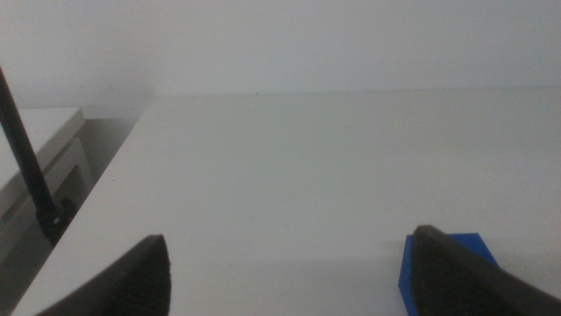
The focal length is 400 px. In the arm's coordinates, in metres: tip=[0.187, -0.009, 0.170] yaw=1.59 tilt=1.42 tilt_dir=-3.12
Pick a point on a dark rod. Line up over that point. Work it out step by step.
Dark rod: pixel (31, 175)
Spot straight below the gripper: below the image
Offset right in the image ≈ -0.261 m
Offset up in the image ≈ 0.263 m
Image right, in the arm's axes = (cos(yaw), sin(yaw)) = (cos(1.59), sin(1.59)) = (-0.019, 1.000)
Image up, in the arm's axes = (-sin(yaw), cos(yaw)) = (-1.000, -0.019)
Move = offset right × image right + offset up × image up = -0.261 × (-0.019, 1.000) + 0.263 × (-1.000, -0.019) = (-0.258, -0.266) m
New position = tip + move = (0.187, -0.009) + (-0.258, -0.266) = (-0.071, -0.275) m
Length of the move = √((-0.258)² + (-0.266)²) = 0.371 m
Already lined up (within 0.02 m)? 0.371 ≥ 0.02, so no
